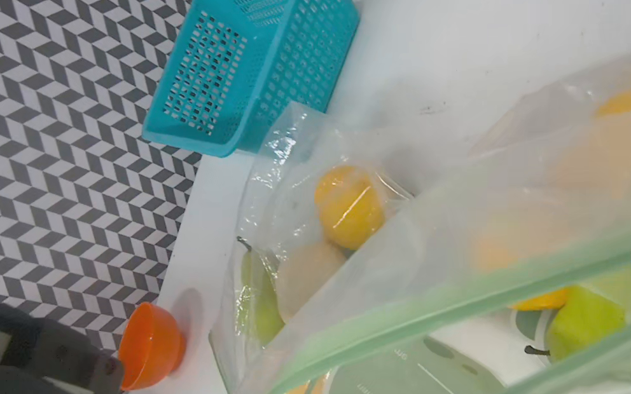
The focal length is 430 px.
Report the depth difference of point (91, 204) with respect to point (520, 89). Answer in m. Format: JSON Answer: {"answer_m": 0.352}
I want to know how far point (448, 65) is from the camera. Answer in m. Format: JSON Answer: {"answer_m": 0.397}
What depth would a depth sensor at the camera report for point (293, 117) (m)? Format: JSON Answer: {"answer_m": 0.412}
How far away does point (567, 25) sit from the point where this was shot (m)? Format: JSON Answer: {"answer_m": 0.321}
